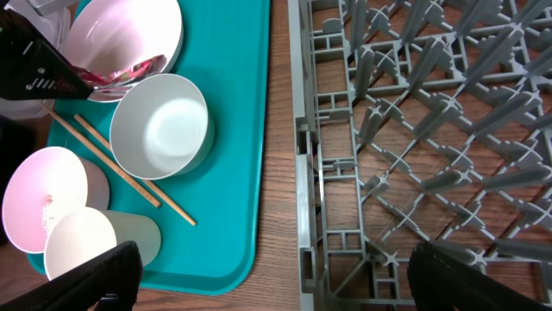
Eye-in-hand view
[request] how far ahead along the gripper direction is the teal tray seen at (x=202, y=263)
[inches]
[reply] The teal tray seen at (x=202, y=263): 6.2 in.
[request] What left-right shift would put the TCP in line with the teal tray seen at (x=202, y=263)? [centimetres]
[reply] Should be 8.0 cm to the left.
